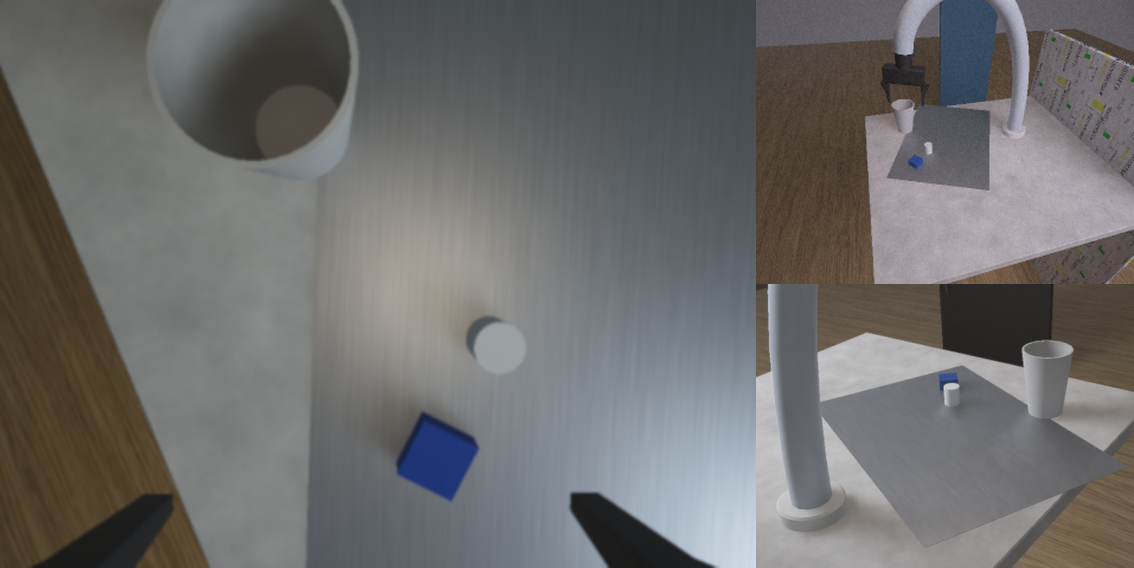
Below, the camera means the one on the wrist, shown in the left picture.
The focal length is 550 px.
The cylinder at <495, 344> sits 293 mm from the camera.
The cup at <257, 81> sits 298 mm from the camera.
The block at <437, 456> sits 310 mm from the camera.
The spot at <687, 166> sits 319 mm from the camera.
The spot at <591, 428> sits 327 mm from the camera.
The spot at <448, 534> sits 332 mm from the camera.
